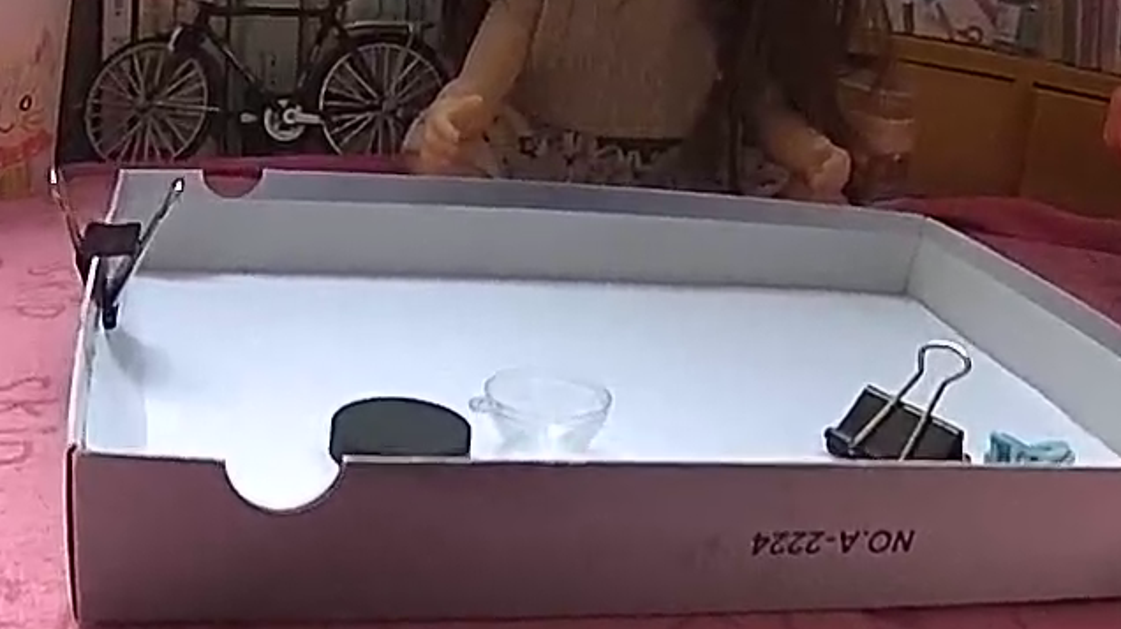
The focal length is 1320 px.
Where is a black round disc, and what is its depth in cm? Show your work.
Position in the image: (362, 416)
Edge pixels: (330, 428), (469, 428)
Span in the image = 469 - 330 = 139 px
True span ~ 3.3 cm
Distance from the camera = focal length * true span / span in the image = 1320 * 3.3 / 139 = 31.3 cm
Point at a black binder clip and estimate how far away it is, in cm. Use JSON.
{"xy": [882, 425], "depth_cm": 34.0}
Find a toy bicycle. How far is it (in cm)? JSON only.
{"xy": [166, 97], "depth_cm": 56.8}
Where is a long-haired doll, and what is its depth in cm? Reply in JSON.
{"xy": [665, 2], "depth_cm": 51.1}
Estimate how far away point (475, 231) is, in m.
0.45
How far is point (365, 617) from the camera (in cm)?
24.6
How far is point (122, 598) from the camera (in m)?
0.23
